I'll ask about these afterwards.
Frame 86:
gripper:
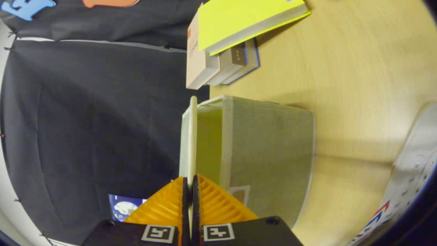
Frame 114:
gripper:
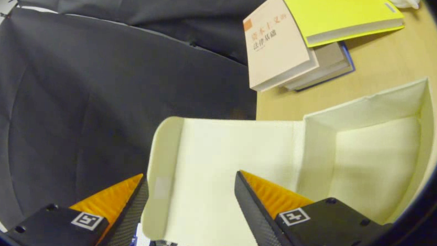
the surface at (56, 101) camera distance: 494 millimeters
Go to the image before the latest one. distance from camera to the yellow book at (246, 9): 301 millimeters
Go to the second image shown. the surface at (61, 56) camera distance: 464 millimeters
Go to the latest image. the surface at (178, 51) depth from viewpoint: 674 millimeters
